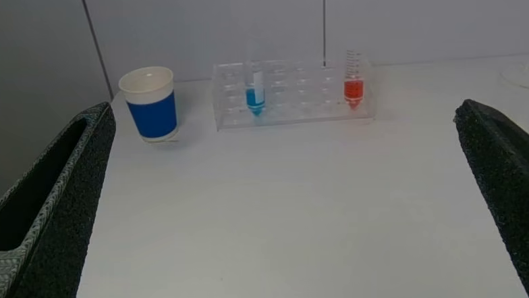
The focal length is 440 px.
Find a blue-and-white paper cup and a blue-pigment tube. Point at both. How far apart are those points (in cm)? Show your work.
Blue-and-white paper cup: at (151, 103), depth ≈ 60.1 cm
Blue-pigment tube: at (256, 94), depth ≈ 64.0 cm
Offset in the image plane ≈ 14.5 cm
Depth offset = 64.0 - 60.1 = 3.9 cm
Distance = sqrt(offset in the image plane^2 + depth offset^2) = sqrt(14.5^2 + 3.9^2) = 15.0 cm
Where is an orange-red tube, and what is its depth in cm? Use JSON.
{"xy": [353, 84], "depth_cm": 65.5}
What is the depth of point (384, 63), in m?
0.797
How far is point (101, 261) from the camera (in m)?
0.468
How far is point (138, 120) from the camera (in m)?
0.625
